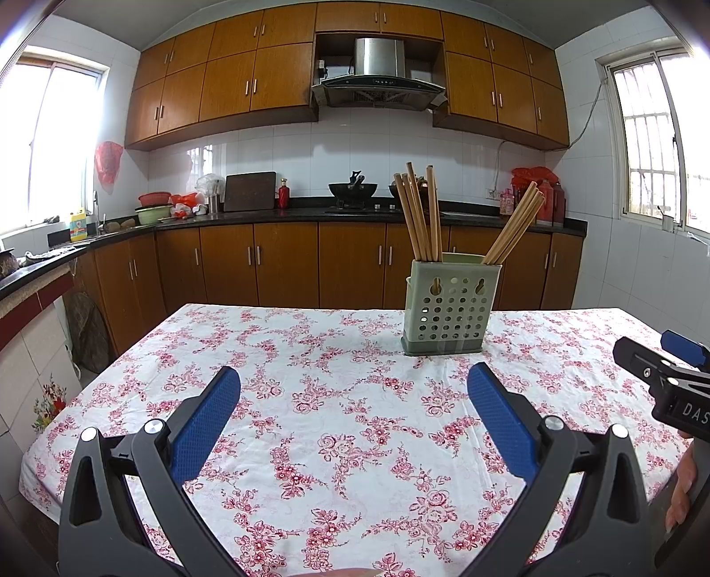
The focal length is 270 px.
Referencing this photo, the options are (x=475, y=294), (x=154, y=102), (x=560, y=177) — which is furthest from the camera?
(x=560, y=177)

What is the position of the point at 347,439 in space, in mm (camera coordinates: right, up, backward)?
(-7, -142, -231)

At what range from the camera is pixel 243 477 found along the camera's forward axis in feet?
0.573

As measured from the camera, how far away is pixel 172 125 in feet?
4.466

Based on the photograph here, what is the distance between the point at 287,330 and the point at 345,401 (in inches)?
7.40

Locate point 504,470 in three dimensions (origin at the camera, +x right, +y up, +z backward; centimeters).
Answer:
(13.5, -16.3, -17.8)

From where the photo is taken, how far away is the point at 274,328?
440mm

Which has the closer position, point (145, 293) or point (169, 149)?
point (145, 293)

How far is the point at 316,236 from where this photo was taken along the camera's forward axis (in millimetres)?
1446

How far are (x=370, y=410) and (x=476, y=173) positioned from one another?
6.870ft

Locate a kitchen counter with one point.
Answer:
(310, 213)

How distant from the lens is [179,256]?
145.8 centimetres

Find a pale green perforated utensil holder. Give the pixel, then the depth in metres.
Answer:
(451, 310), 0.358 metres

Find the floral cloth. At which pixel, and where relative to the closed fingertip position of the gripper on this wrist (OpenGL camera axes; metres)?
(337, 426), offset (-0.017, -0.102, -0.117)

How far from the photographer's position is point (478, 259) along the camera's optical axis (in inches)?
14.99

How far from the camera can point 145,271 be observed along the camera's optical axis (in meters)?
1.323

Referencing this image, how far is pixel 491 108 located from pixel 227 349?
6.485 ft

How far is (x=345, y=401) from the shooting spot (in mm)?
284

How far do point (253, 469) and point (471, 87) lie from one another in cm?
206.7

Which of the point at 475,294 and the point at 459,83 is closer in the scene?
the point at 475,294
